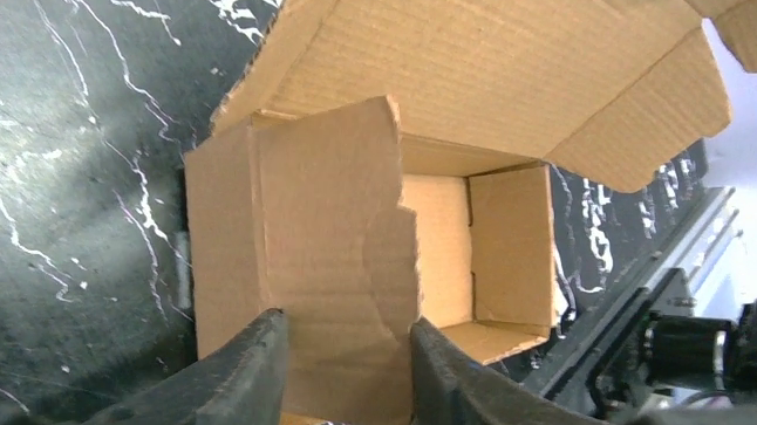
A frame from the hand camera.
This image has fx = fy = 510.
<question>Give me the fingertip distance to the box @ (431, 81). Answer in centimeters. Digits only.</question>
<answer>8.8</answer>
